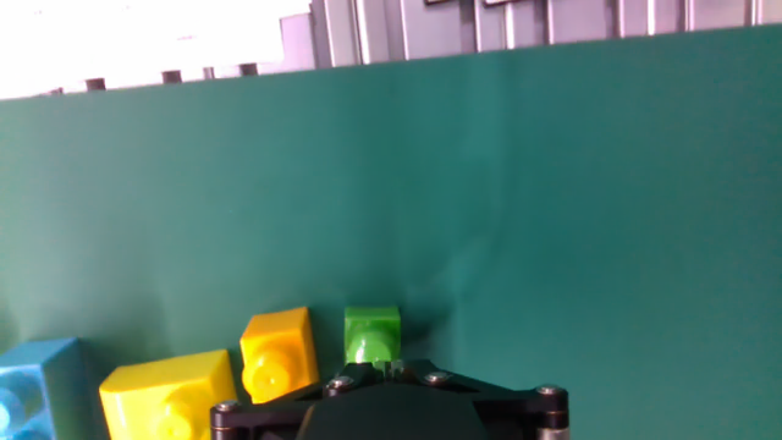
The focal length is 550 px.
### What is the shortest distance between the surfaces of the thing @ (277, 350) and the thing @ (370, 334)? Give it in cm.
1.7 cm

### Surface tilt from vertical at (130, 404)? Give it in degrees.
82 degrees

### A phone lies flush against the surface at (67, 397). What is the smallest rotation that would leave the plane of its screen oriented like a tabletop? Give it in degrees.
88 degrees

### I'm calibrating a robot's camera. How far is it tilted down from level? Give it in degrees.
80 degrees

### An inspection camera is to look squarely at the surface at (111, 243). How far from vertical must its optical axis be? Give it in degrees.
0 degrees

